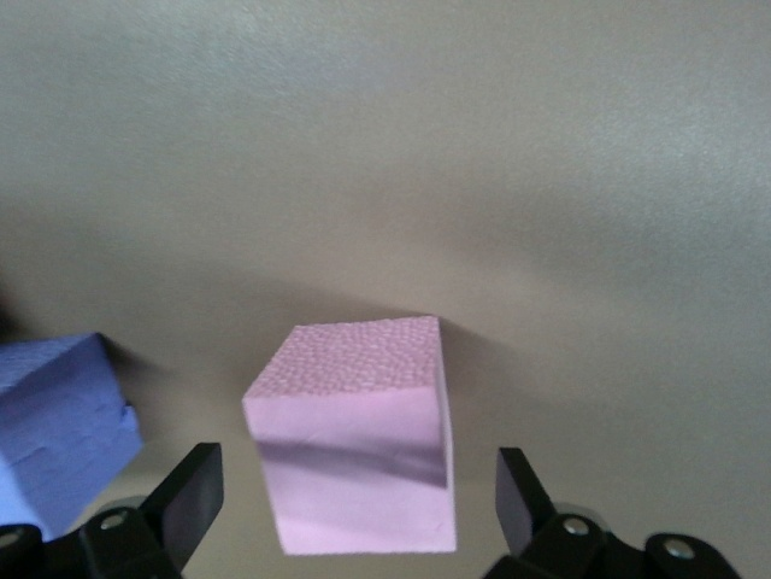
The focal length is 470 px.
distance from camera to the light blue block @ (x=60, y=422)? In cm, please.
Answer: 18.6 centimeters
Distance from the end of the fingers to the pink block @ (x=355, y=436), please. In cm, please.
Answer: 3.0 centimeters
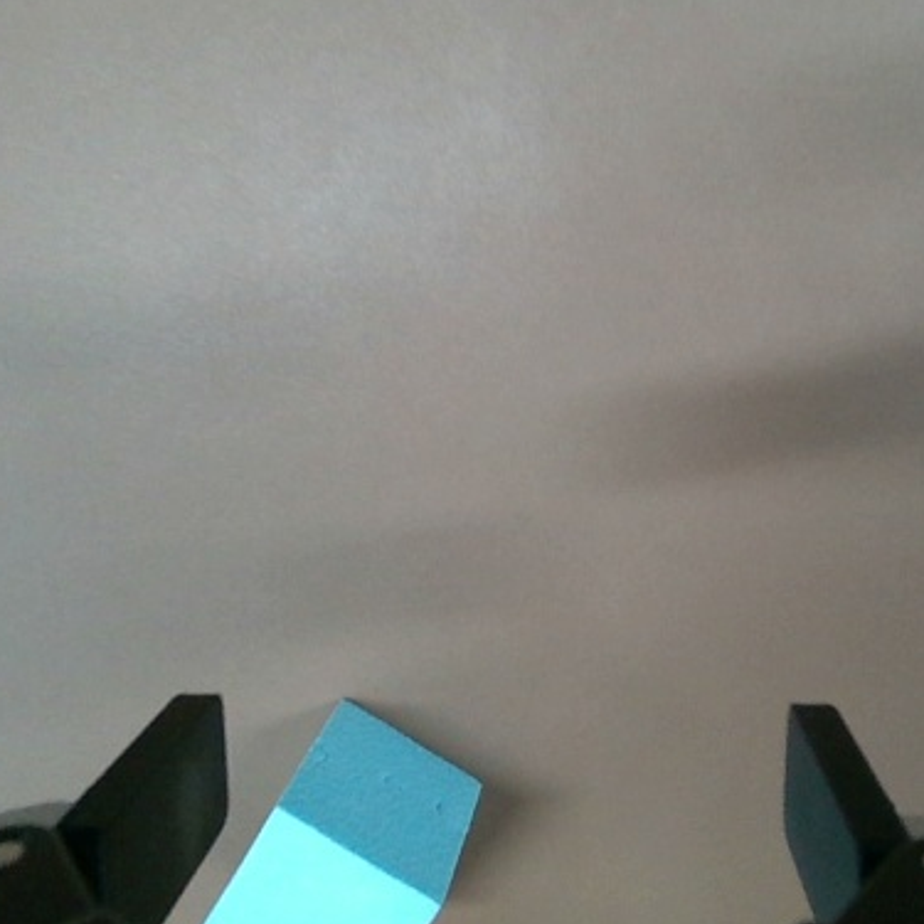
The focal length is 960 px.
distance from camera to the loose light blue block @ (x=353, y=846)? In cm, please.
Answer: 28.7 centimeters
